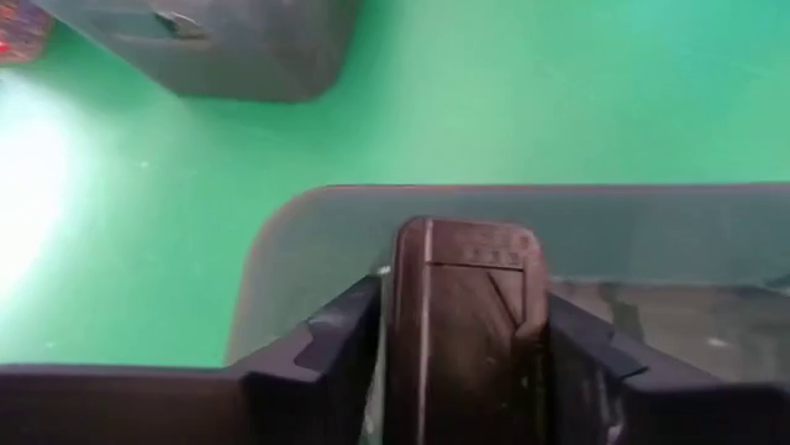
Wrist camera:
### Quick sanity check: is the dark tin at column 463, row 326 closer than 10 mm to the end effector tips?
No.

